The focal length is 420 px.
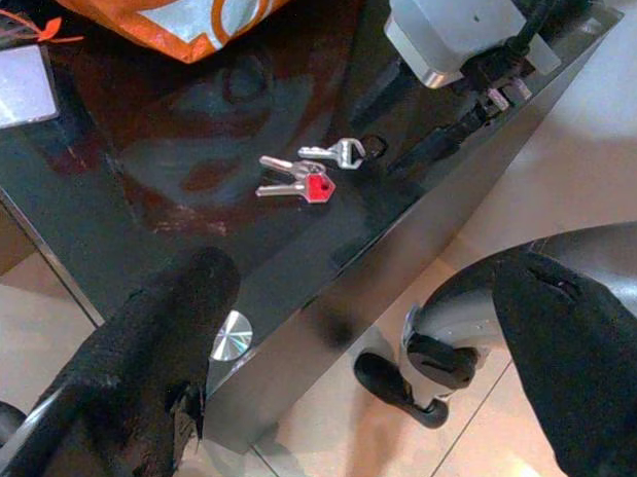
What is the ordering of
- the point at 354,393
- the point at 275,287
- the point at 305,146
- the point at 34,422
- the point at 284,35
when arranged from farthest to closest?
the point at 354,393 → the point at 284,35 → the point at 305,146 → the point at 275,287 → the point at 34,422

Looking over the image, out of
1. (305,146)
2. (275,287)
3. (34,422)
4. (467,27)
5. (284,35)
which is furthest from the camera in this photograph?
(284,35)

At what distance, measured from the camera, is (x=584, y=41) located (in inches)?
15.49

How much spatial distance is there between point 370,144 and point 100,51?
0.22 metres

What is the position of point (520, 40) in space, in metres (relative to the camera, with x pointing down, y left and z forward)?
(-0.083, -0.084, 0.172)

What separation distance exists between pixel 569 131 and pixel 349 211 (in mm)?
457

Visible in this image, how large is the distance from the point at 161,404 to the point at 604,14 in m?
0.54

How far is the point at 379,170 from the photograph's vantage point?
0.28 m

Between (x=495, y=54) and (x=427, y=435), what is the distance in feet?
2.27

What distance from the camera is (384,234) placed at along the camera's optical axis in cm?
26.3

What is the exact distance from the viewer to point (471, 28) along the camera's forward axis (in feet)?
0.56

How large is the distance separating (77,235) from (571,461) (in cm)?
25.7

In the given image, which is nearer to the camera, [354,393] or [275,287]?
[275,287]

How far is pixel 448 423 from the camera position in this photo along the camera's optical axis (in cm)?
72.4

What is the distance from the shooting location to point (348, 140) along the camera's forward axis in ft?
0.92

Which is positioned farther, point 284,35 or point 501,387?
point 501,387

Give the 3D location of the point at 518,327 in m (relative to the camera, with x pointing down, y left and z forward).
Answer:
(0.019, -0.043, 0.089)

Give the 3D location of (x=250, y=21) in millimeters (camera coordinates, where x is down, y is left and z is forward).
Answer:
(-172, 54, 330)

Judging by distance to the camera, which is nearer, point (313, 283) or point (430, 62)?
point (430, 62)

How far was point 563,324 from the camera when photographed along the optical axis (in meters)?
0.08

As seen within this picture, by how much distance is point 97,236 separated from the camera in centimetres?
24.6

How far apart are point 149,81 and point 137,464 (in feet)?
0.99

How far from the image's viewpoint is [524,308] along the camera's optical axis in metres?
0.09
